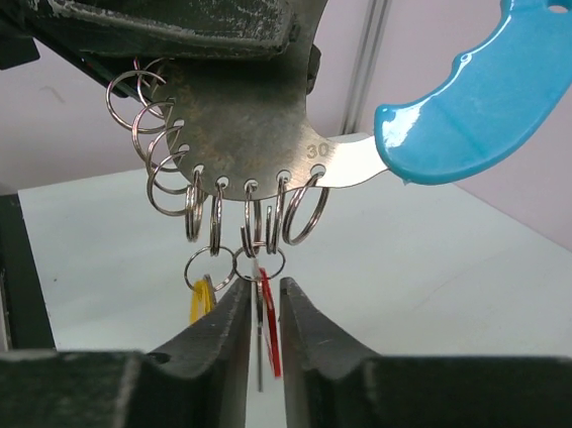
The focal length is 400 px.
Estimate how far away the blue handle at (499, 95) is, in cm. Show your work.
Actual size ≈ 2.7 cm
Edges: (462, 54), (532, 132)
Size in the image = √((532 - 462)² + (132 - 54)²) = 105 px
Distance = focal length × actual size / size in the image = 400 × 2.7 / 105 = 10.3 cm
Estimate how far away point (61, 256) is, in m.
0.474
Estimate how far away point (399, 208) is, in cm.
64.5
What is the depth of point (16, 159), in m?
0.593
